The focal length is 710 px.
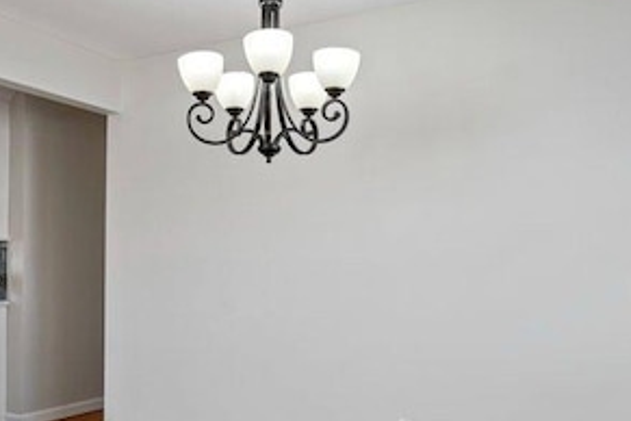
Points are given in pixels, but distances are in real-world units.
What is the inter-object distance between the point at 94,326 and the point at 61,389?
0.57 meters

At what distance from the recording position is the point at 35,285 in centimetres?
509

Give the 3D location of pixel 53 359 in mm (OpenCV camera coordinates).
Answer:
(-1982, 1121, 5177)

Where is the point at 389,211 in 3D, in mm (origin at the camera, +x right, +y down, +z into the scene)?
(357, 13, 3617)

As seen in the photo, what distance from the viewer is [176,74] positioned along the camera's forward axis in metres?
4.29

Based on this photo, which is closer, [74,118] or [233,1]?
[233,1]

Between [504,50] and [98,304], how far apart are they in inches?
147

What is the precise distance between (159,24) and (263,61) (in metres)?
1.79

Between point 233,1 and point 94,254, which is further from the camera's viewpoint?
point 94,254

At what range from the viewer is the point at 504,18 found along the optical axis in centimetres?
342

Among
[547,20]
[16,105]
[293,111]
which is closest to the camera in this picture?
[547,20]

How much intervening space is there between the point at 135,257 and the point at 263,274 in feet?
3.14

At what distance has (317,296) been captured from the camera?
3.78 metres

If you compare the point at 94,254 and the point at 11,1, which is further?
the point at 94,254

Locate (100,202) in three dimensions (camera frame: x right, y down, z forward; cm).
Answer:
(-176, -6, 572)

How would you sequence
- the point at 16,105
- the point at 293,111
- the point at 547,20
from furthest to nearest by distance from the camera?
the point at 16,105, the point at 293,111, the point at 547,20

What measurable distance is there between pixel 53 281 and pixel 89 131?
4.04 ft

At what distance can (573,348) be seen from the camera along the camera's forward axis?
3.16 metres

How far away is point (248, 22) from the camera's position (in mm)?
3876

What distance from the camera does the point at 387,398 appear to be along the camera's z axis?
3.55m

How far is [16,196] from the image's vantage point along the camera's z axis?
5.11 m

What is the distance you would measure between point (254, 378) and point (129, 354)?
0.95 m

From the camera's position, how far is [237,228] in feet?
13.3
